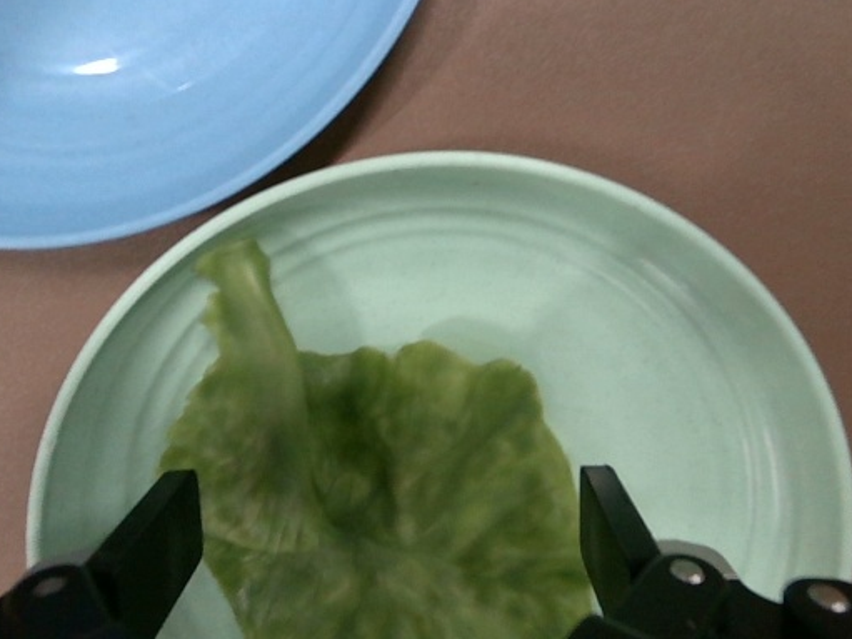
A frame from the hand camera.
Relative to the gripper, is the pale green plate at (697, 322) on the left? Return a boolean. False
